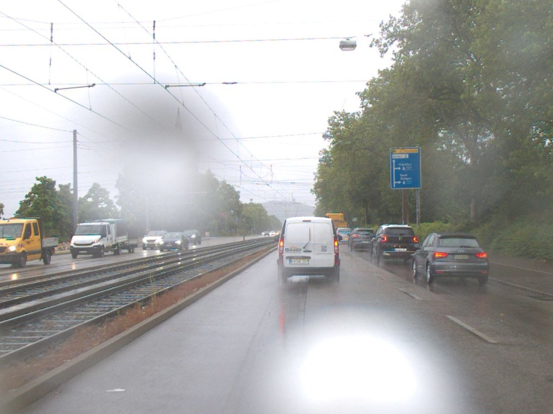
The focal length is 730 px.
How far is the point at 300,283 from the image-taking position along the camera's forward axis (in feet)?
63.2

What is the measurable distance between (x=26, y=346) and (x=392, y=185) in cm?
5353

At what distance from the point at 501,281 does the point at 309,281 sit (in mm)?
5211

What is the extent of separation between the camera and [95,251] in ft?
157

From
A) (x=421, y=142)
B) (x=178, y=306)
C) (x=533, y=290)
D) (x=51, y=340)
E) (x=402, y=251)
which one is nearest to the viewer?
(x=51, y=340)

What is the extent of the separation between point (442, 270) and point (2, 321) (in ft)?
36.0

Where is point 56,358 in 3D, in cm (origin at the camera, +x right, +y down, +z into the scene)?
(-276, 183, 932)

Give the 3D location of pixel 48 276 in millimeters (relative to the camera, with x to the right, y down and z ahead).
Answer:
(-8177, 2393, 26713)

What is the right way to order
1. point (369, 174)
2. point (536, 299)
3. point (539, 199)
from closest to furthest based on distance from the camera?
point (536, 299)
point (539, 199)
point (369, 174)

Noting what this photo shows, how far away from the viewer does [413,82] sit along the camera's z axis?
1420 inches

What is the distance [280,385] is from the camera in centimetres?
720

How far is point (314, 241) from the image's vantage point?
1942 cm

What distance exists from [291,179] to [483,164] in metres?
29.2

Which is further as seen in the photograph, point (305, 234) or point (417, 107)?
point (417, 107)

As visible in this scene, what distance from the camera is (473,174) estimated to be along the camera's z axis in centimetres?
4706

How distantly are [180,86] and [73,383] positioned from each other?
50.2 ft

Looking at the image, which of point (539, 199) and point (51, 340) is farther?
point (539, 199)

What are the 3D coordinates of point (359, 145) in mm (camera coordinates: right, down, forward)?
(8382, -5923, 73333)

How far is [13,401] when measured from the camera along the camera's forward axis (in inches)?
292

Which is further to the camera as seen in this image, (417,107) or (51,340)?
(417,107)

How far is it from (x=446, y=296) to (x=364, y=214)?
44.3 metres

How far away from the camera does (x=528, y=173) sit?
2994 cm

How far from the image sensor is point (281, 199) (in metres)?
19.5
